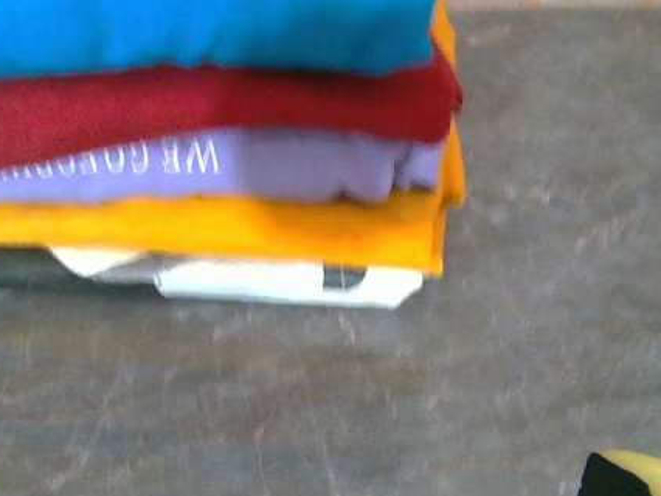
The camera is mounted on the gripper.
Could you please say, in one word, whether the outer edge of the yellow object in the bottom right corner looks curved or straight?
Curved
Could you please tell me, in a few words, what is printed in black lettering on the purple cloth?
The lettering is white, not black.
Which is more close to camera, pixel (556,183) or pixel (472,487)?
Pixel (472,487)
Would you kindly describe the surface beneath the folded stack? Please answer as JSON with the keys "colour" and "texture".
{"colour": "grey", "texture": "mottled with faint streaks"}
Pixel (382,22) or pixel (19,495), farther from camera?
Pixel (19,495)
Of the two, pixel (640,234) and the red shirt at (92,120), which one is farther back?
Pixel (640,234)
